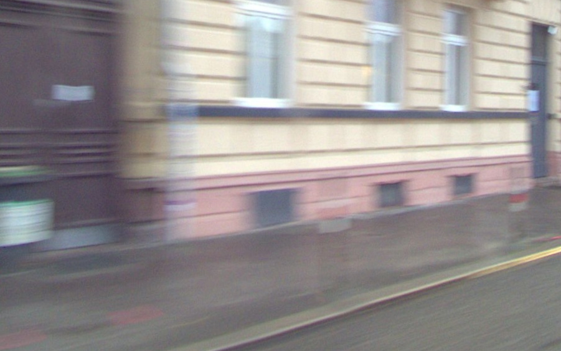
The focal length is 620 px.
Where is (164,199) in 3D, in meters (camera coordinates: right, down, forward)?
(-1.34, 0.26, 7.18)

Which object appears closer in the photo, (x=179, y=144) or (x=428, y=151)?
(x=179, y=144)

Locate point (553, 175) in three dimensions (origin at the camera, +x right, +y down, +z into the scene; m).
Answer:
(5.88, 0.00, 13.37)

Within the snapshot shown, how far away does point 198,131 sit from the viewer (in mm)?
7418

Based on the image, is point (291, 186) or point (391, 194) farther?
point (391, 194)

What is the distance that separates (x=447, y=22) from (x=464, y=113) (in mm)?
1578

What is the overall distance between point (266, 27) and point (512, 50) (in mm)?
6043

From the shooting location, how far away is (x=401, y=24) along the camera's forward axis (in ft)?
33.1

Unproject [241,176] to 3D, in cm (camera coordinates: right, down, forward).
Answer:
(-49, 0, 789)

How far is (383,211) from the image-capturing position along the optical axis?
9.37m

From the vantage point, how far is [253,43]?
8.09 m

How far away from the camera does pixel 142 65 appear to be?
6920 mm

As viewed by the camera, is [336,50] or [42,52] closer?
[42,52]

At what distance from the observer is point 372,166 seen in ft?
31.1

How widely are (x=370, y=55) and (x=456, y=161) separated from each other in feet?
8.52

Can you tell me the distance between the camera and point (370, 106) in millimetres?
9740

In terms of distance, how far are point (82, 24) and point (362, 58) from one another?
4298 mm

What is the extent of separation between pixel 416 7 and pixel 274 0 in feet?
8.88

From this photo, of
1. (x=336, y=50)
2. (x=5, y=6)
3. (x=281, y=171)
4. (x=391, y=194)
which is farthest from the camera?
(x=391, y=194)

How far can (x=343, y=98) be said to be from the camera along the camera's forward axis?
29.5 feet

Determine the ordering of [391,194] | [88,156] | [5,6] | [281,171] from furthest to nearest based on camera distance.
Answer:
[391,194] > [281,171] > [88,156] > [5,6]

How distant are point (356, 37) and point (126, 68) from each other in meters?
3.70

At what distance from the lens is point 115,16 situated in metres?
6.86
